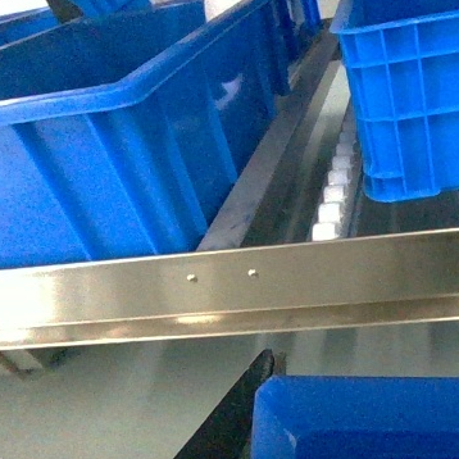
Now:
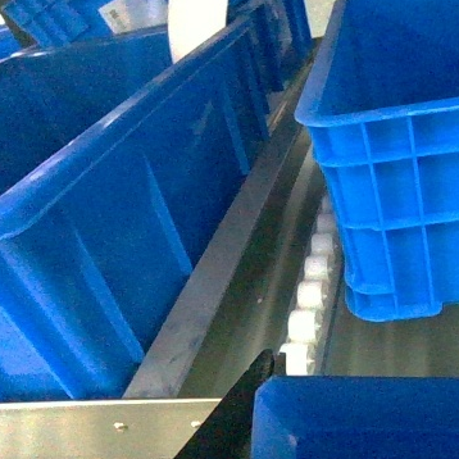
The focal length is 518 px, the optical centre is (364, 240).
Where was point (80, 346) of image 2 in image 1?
[164, 211]
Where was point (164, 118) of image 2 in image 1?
[217, 53]
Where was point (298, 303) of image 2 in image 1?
[325, 200]
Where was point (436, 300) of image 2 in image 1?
[436, 185]
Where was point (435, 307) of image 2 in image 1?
[435, 190]
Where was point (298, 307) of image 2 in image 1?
[325, 202]
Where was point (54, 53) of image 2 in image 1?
[101, 20]
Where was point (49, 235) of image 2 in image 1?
[149, 116]
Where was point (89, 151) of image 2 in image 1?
[173, 61]
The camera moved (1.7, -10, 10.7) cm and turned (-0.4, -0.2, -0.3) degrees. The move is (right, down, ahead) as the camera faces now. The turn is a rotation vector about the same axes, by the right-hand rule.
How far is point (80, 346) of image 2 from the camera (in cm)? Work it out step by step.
In image 1: (164, 211)
Lens distortion: small
With the camera's turn undone = (164, 211) rotated by (0.4, 0.2, 0.3) degrees = (166, 206)
Parallax in y = 206 - 346 = -140 px
Pixels from centre = 206 - 240 = -34 px
Depth = (focal length × move down - pixels from centre × move ahead) / parallax = (518 × (-10) - (-34) × 10.7) / (-140) = (-5180 - (-363.8)) / (-140) = -4816.2 / (-140) = 34.4 cm
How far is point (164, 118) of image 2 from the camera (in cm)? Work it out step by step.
In image 1: (217, 53)
Lens distortion: small
With the camera's turn undone = (217, 53) rotated by (0.4, 0.2, 0.3) degrees = (220, 48)
Parallax in y = 48 - 118 = -70 px
Pixels from centre = 48 - 240 = -192 px
Depth = (focal length × move down - pixels from centre × move ahead) / parallax = (518 × (-10) - (-192) × 10.7) / (-70) = (-5180 - (-2054.4)) / (-70) = -3125.6 / (-70) = 44.7 cm
